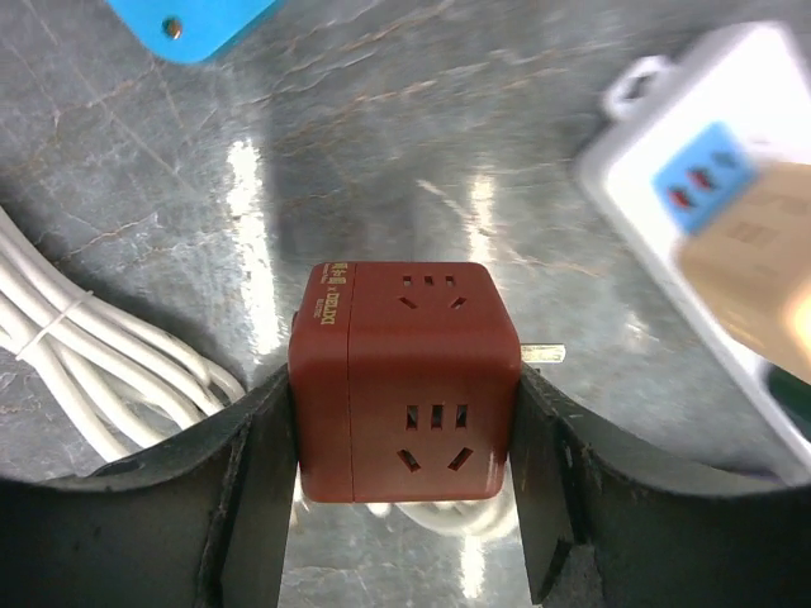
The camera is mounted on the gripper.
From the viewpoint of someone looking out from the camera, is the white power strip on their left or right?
Right.
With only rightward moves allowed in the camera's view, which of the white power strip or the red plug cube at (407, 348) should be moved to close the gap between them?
The red plug cube.
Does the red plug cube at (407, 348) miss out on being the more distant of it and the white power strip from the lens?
Yes.
